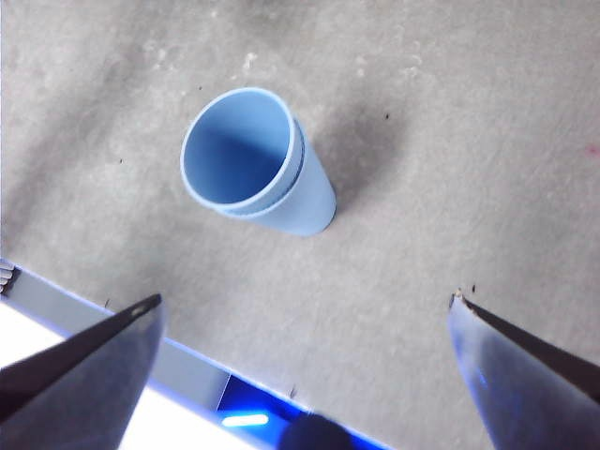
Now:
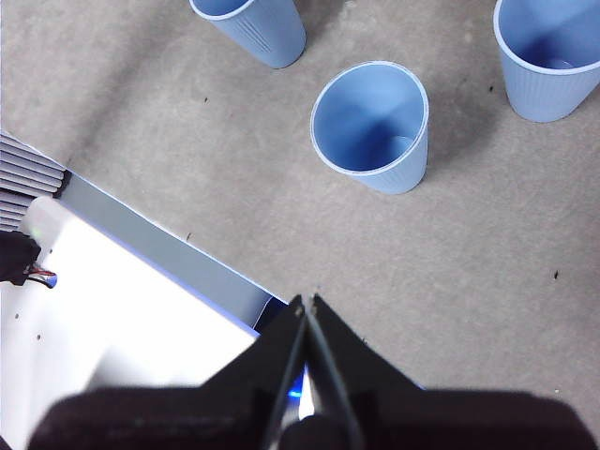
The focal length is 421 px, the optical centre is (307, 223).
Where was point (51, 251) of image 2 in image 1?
out of view
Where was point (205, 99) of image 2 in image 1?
[120, 161]
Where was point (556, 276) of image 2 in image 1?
[474, 289]
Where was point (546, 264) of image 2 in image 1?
[462, 279]
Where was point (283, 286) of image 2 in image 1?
[207, 342]
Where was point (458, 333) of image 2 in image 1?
[388, 365]
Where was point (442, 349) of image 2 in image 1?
[373, 386]
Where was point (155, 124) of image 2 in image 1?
[71, 191]
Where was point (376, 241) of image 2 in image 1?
[296, 279]
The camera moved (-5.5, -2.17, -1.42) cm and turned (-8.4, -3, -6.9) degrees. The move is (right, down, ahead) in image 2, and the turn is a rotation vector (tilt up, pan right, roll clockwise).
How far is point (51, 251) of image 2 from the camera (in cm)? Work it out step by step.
Same point in image 1: out of view, so can't triangulate
Estimated depth ≈ 53.0 cm
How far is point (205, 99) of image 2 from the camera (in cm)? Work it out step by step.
Same point in image 1: (120, 161)
Lens distortion: small
Corrected for the turn = (120, 161) rotated by (8.4, 3, 6.9) degrees = (152, 77)
Parallax in x = 152 − 205 = -53 px
Pixels from centre = 152 − 307 = -155 px
Depth = (focal length × move right − pixels from centre × move ahead) ÷ parallax = (421 × (-5.5) − (-155) × (-1.42)) ÷ (-53) = (-2315.5 − 220.1) ÷ (-53) = -2535.6 ÷ (-53) = 47.8 cm
